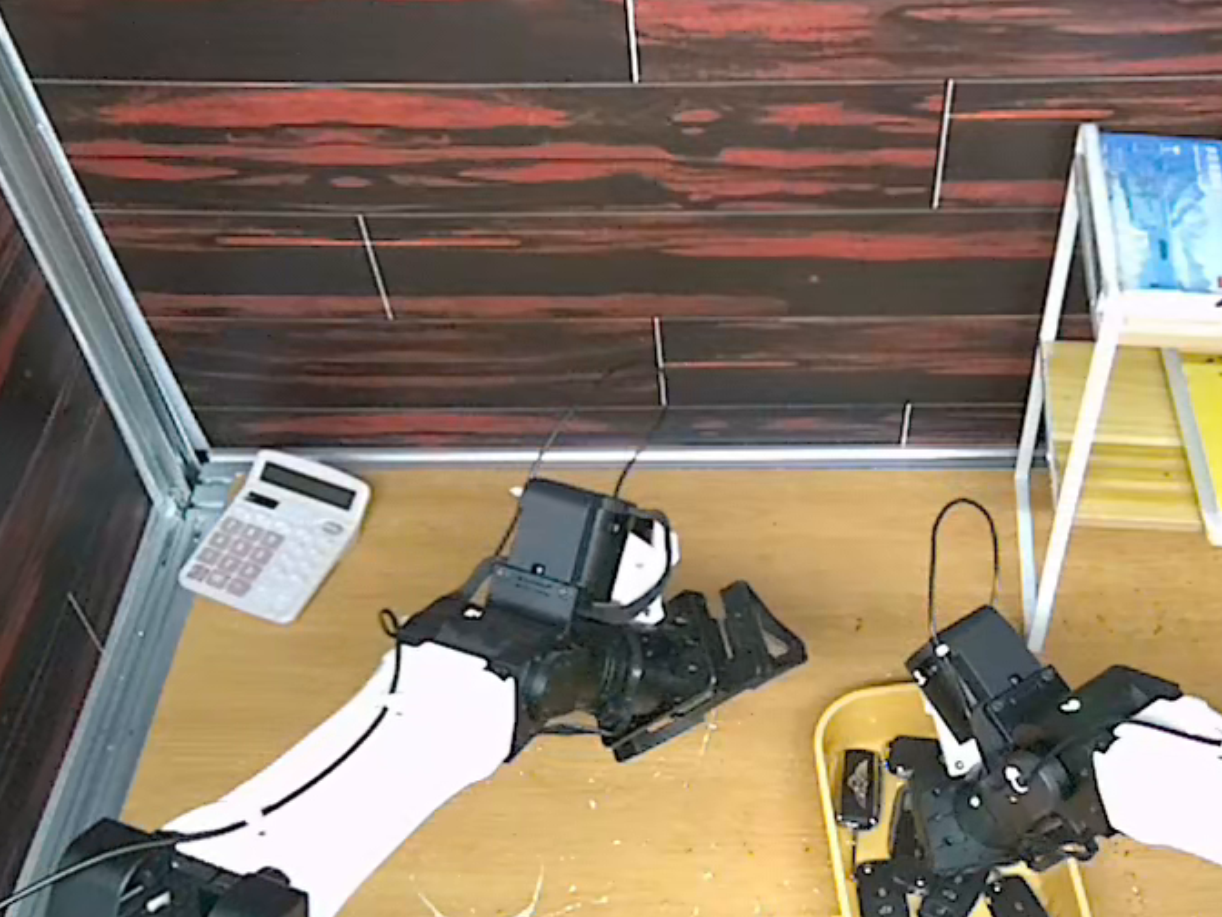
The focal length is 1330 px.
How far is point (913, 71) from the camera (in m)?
0.952
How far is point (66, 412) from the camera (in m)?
1.087
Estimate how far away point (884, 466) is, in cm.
125.4
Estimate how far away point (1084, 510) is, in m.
0.974
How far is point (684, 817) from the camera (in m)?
1.007
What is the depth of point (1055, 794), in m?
0.676
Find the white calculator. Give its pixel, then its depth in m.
(286, 535), 1.151 m
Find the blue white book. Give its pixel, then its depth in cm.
(1175, 226), 89.1 cm
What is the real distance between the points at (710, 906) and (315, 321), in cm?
60.4
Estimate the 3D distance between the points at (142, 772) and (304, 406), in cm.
36.9
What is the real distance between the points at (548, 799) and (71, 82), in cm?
63.1
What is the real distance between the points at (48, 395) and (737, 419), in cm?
58.1
